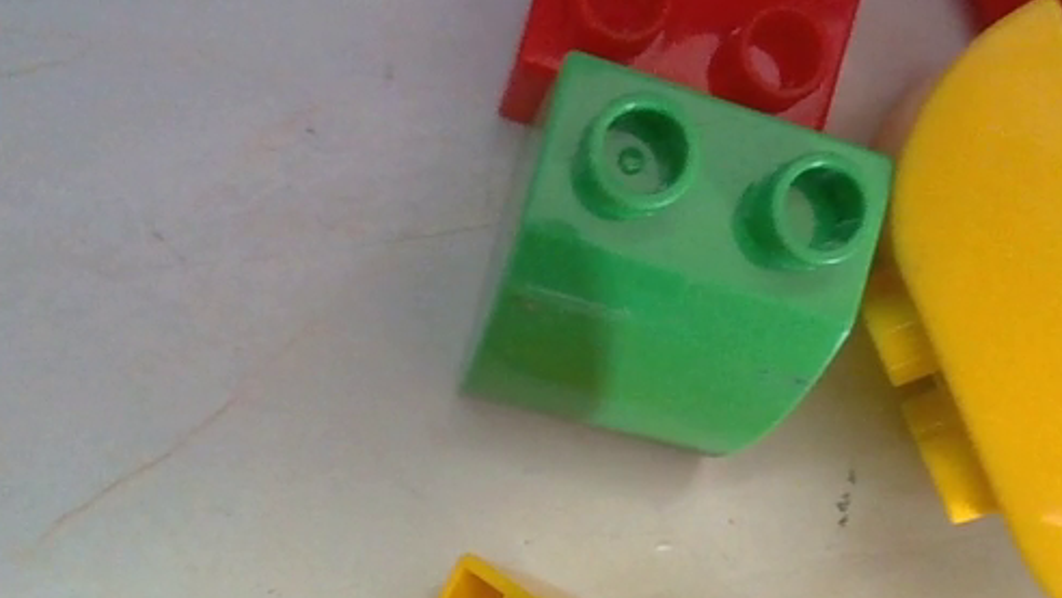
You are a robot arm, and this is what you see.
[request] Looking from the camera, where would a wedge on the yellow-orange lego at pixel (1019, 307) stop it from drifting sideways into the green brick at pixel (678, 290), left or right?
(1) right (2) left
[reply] 2
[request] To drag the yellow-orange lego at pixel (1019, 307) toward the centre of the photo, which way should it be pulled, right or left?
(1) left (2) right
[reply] 1
